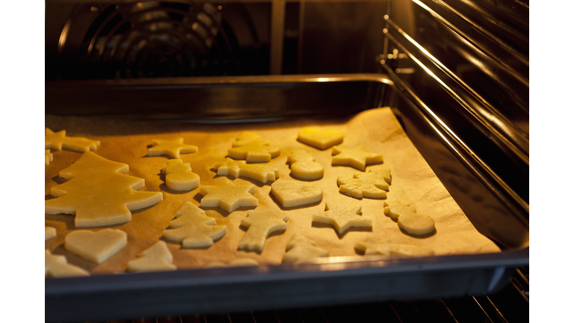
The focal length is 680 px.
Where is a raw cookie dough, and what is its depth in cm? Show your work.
Location: (99, 192)
Opposite edges: (50, 192), (162, 195)
Size in pixels = sqrt((162 - 50)^2 + (195 - 192)^2) = 112 px
Physical size ≈ 9.2 cm
Depth = focal length * physical size / size in pixels = 680 * 9.2 / 112 = 55.9 cm
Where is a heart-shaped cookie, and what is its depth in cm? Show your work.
Location: (96, 244)
Opposite edges: (63, 245), (127, 242)
Size in pixels = sqrt((127 - 63)^2 + (245 - 242)^2) = 64 px
Physical size ≈ 4.6 cm
Depth = focal length * physical size / size in pixels = 680 * 4.6 / 64 = 48.9 cm
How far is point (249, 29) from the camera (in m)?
0.75
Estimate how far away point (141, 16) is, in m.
0.72
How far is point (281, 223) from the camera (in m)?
0.52
